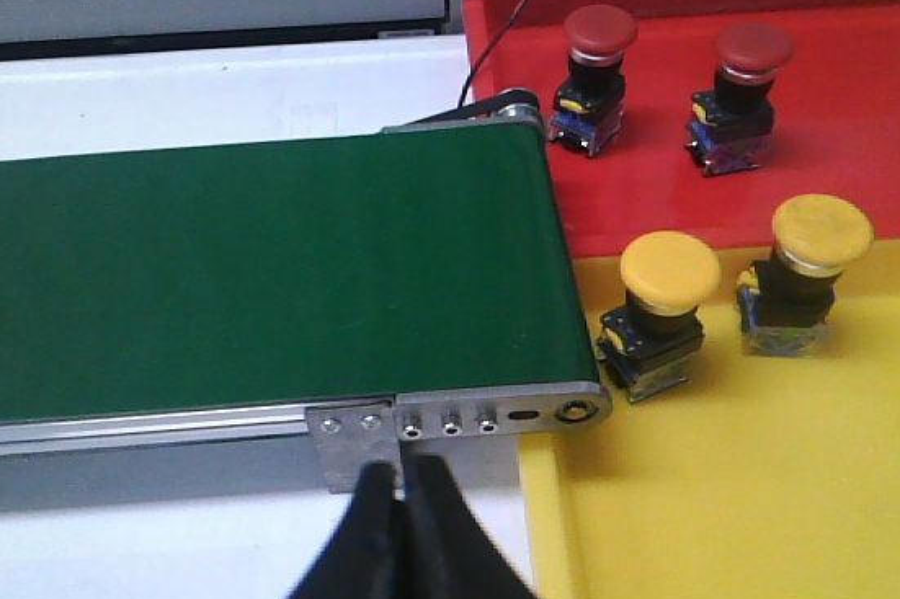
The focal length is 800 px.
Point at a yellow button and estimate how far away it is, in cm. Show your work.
Location: (668, 268)
Edge pixels: (639, 238), (701, 301)
Span in pixels = sqrt((701 - 639)**2 + (301 - 238)**2) = 88 px
True span ~ 3.6 cm
Distance from the camera = focal length * true span / span in pixels = 800 * 3.6 / 88 = 32.7 cm
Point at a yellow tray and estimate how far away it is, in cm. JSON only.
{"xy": [729, 532], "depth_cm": 32.6}
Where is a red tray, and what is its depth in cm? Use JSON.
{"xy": [850, 97], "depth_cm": 48.6}
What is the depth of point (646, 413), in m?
0.362
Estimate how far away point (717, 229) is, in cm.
39.0
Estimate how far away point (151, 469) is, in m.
0.364
